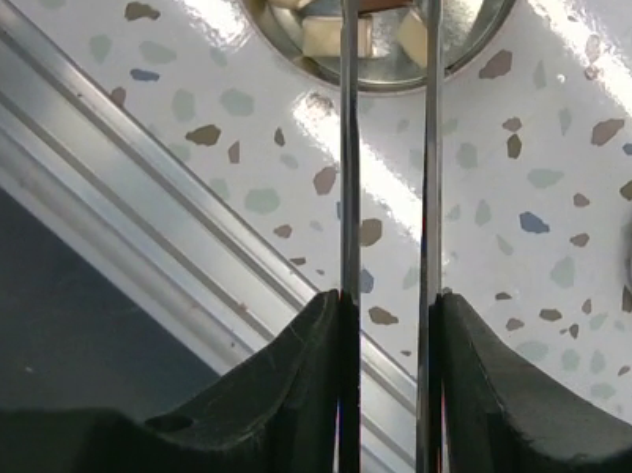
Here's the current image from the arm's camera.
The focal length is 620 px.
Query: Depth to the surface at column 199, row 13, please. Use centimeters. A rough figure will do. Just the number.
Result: 35
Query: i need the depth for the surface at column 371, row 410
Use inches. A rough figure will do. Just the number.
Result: 16
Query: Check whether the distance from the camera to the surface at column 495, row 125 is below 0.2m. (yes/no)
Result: No
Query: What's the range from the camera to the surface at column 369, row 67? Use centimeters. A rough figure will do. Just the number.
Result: 32
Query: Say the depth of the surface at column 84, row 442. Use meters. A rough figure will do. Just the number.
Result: 0.04
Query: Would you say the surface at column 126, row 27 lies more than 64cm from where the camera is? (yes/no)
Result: No
